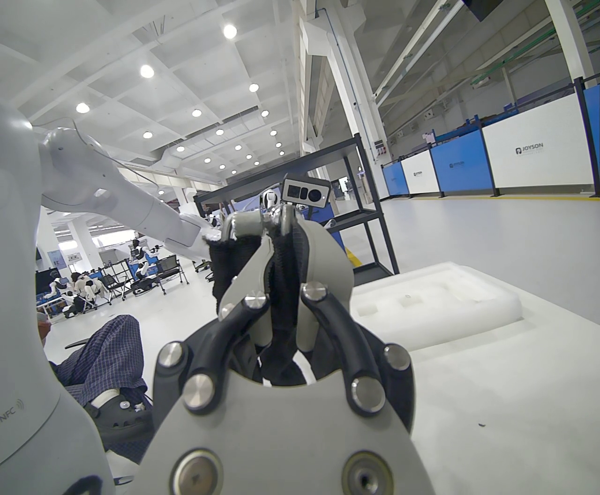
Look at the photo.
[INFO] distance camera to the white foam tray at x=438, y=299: 43 cm
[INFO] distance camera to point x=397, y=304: 46 cm
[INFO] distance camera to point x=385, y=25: 399 cm
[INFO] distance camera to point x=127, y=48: 282 cm
